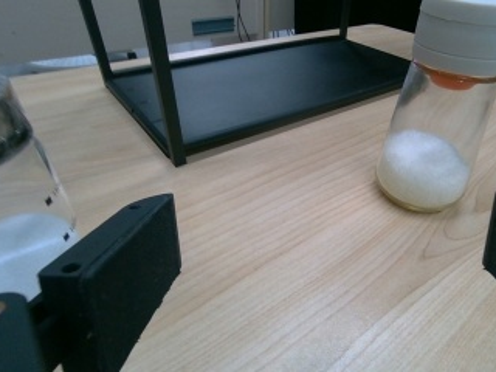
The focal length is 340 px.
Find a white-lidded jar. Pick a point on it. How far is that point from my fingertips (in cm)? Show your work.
Where the fingertips would meet: at (324, 208), depth ≈ 11.4 cm
White-lidded jar: at (470, 30), depth ≈ 16.4 cm
Ahead = object depth - fingertip depth = 16.4 - 11.4 = 5.0 cm
Right of the fingertips ≈ 7.6 cm
Down from the fingertips ≈ -8.4 cm
Total distance = sqrt(ahead^2 + right^2 + down^2) = sqrt(5.0^2 + 7.6^2 + (-8.4)^2) = 12.4 cm
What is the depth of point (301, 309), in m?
0.174
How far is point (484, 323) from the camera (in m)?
0.174
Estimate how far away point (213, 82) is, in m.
0.393
